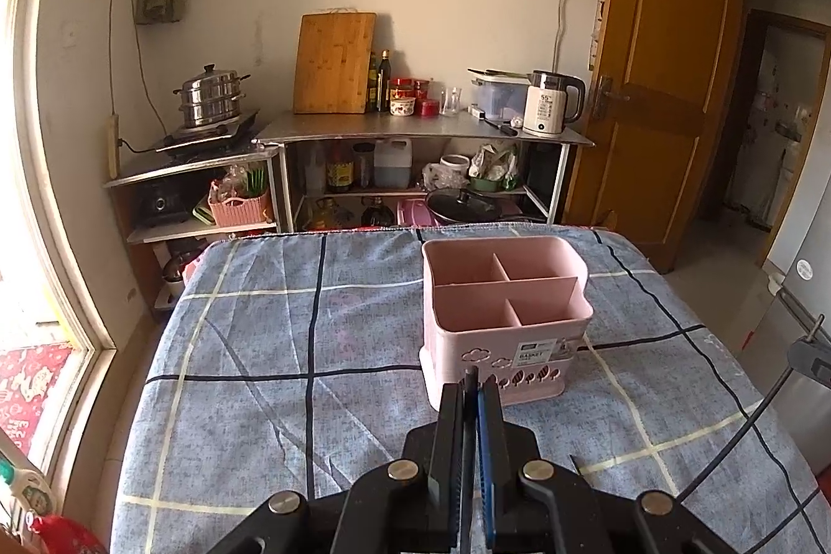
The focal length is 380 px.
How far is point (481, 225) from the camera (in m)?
0.675
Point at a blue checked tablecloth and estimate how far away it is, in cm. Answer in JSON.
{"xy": [242, 419], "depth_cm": 31.7}
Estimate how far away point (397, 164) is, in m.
1.509
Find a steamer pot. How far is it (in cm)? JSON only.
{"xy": [209, 99], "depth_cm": 97.0}
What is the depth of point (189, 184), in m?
1.110
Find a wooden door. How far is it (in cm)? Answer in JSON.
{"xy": [659, 65], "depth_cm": 124.5}
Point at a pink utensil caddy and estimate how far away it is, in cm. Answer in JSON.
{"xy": [506, 310], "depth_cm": 35.8}
